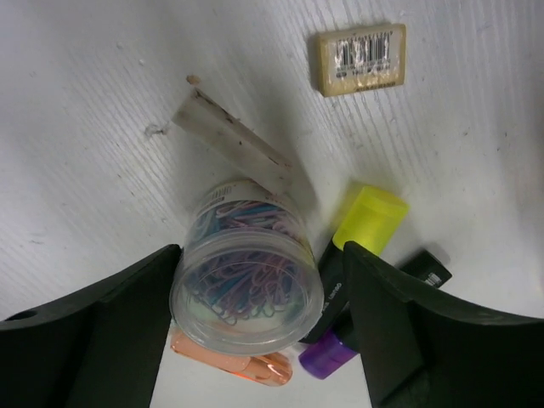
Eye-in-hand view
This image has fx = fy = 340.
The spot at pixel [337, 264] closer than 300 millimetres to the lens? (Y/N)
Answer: Y
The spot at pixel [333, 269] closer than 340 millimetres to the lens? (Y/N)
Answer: Y
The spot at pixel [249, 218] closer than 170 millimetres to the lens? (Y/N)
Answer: Y
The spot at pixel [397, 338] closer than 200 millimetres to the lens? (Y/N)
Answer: Y
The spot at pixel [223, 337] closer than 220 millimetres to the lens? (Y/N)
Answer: Y
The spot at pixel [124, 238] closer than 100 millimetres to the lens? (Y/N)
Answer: N
